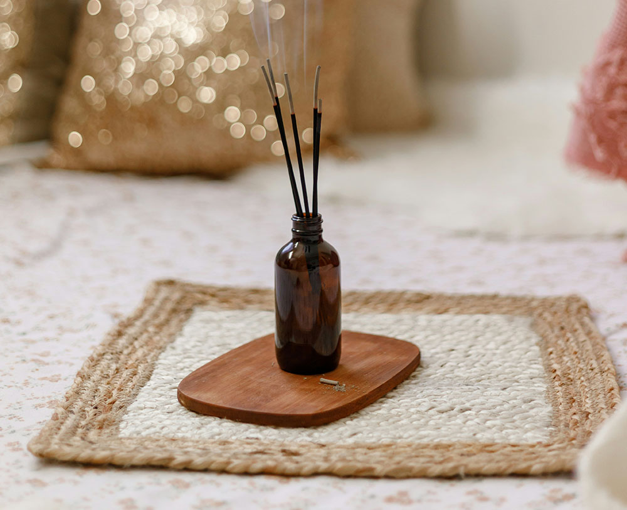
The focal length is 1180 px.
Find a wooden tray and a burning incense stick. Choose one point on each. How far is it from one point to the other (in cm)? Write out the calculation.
Wooden tray: at (294, 393), depth ≈ 83.0 cm
Burning incense stick: at (283, 133), depth ≈ 85.9 cm
Gap in the image plane ≈ 18.6 cm
Depth gap = 85.9 − 83.0 = 2.9 cm
Distance = √(gap in the image plane² + depth gap²) = √(18.6² + 2.9²) = 18.8 cm
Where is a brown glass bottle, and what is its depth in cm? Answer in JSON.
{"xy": [307, 301], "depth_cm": 85.3}
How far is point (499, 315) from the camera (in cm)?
101.1
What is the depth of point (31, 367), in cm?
91.1
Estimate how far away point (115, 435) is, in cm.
79.6
